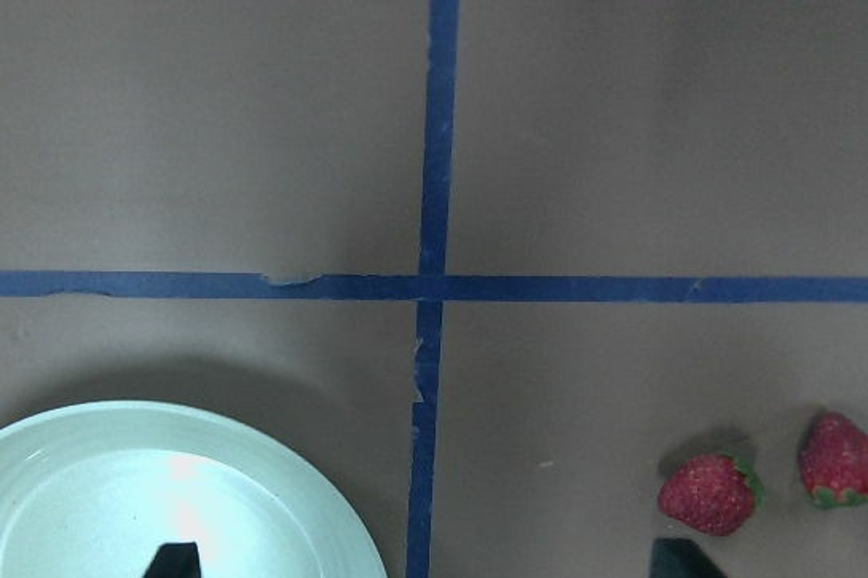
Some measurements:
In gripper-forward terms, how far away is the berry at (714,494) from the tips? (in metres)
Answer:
about 0.120 metres
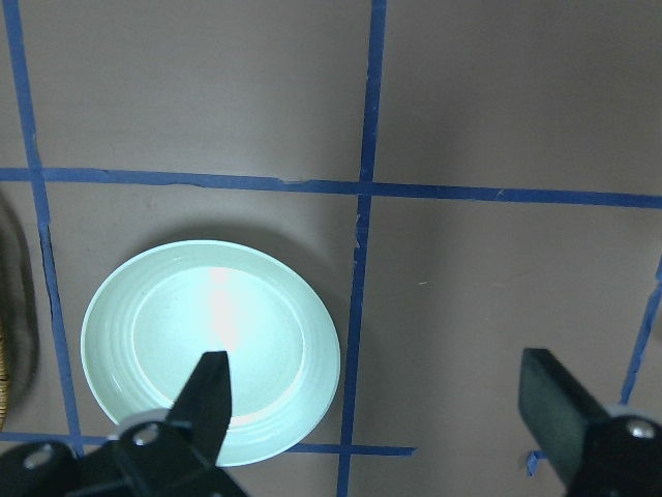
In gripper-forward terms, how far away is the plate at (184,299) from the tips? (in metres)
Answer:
about 0.205 metres
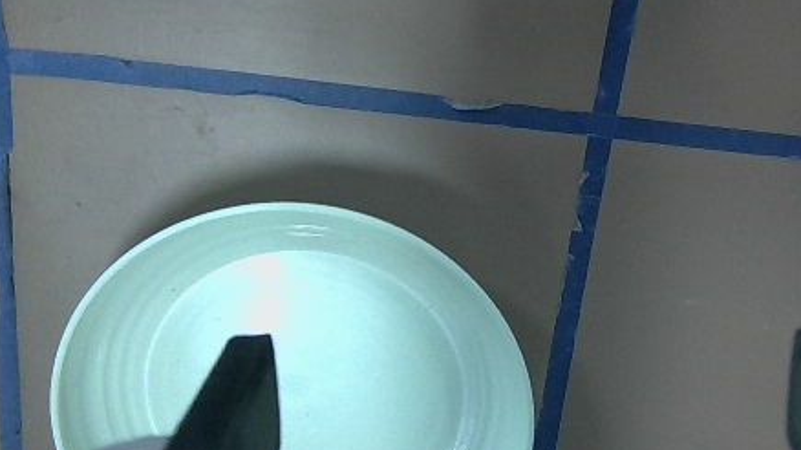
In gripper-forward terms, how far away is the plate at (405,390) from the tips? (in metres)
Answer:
about 0.189 metres
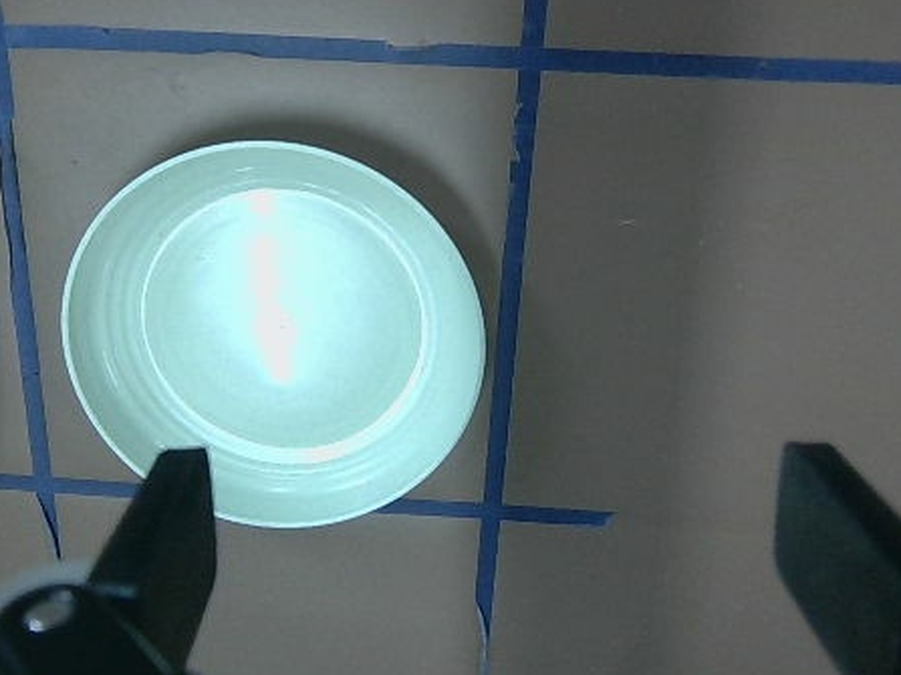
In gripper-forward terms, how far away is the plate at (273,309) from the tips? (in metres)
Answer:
about 0.284 metres
